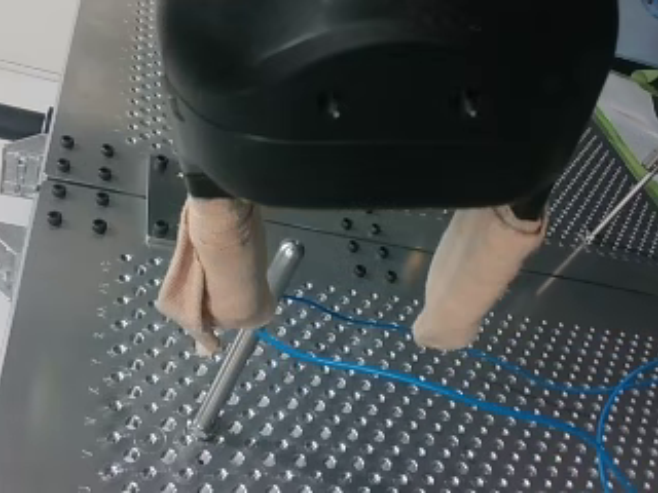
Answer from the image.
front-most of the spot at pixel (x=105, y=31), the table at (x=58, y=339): The table at (x=58, y=339)
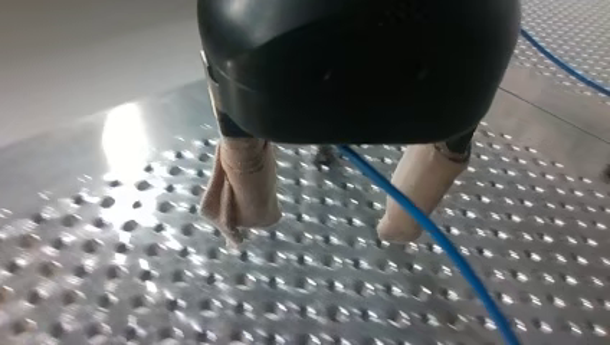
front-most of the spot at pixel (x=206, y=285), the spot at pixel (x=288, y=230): The spot at pixel (x=206, y=285)
